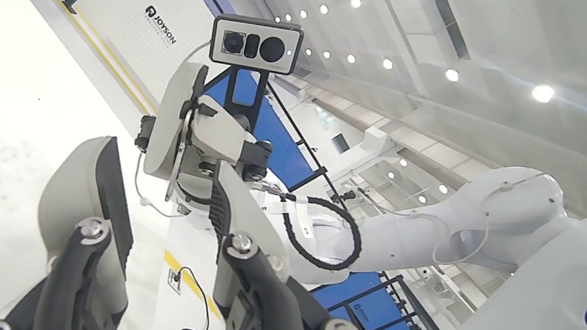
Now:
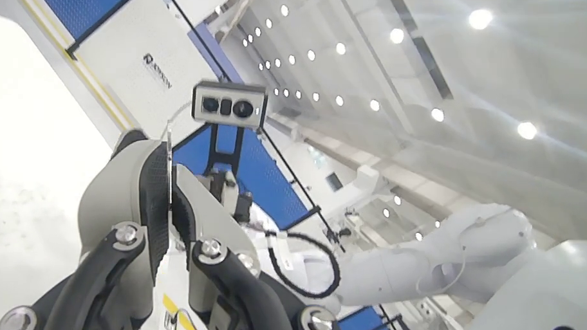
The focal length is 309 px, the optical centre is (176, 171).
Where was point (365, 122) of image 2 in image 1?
[377, 82]
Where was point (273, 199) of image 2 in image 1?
[279, 160]
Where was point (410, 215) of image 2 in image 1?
[416, 177]
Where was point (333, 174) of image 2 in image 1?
[340, 135]
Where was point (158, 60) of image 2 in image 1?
[162, 13]
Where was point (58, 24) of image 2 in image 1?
out of view
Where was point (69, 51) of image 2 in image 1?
[67, 3]
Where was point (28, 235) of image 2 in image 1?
[10, 196]
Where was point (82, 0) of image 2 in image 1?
out of view
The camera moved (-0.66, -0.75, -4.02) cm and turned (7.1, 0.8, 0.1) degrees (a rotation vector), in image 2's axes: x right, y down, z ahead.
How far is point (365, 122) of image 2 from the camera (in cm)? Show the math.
Same point in image 1: (377, 82)
Lens distortion: small
Without the rotation = (377, 82) rotated by (-7.1, -0.8, -0.1) degrees = (365, 122)
Disparity in x = 365 − 365 = 0 px, too small to triangulate
Depth by eye ≈ 614.5 cm
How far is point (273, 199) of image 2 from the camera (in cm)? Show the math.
Same point in image 1: (279, 160)
Lens distortion: small
Without the rotation = (279, 160) rotated by (-7.1, -0.8, -0.1) degrees = (275, 198)
Disparity in x = 275 − 273 = 2 px, too small to triangulate
Depth by eye ≈ 332.6 cm
